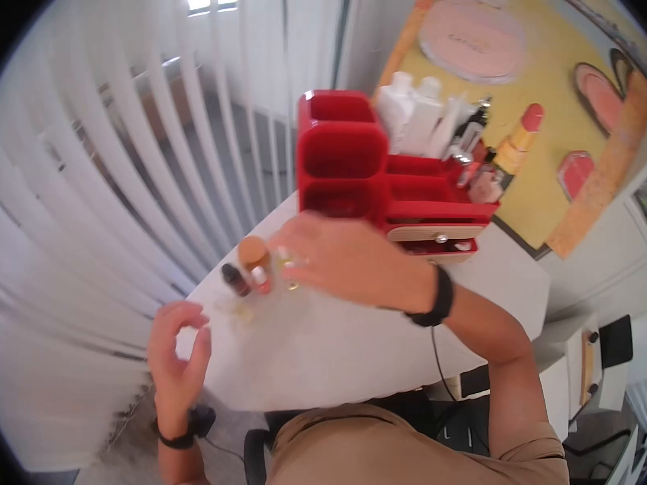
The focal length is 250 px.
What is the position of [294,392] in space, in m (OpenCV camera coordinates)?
(-0.053, 0.253, 0.362)

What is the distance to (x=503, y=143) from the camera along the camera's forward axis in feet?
2.03

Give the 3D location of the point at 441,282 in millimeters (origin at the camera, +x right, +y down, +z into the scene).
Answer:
(120, 40, 230)

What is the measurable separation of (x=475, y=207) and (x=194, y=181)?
716 mm

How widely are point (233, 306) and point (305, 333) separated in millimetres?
136

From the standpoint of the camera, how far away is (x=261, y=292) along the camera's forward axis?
0.42 m

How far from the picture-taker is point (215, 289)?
1.373ft

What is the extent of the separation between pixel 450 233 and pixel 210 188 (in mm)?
701

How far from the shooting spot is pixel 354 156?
32.2cm

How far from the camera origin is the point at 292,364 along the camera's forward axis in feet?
1.25

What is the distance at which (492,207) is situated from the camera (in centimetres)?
36.4

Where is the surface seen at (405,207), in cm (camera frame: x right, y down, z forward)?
(12.1, -5.3, 35.0)

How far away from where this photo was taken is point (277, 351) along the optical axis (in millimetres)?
385

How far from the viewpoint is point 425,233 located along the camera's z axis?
39.0 cm

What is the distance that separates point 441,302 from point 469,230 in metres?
0.24

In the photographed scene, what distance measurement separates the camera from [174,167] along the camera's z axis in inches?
22.00
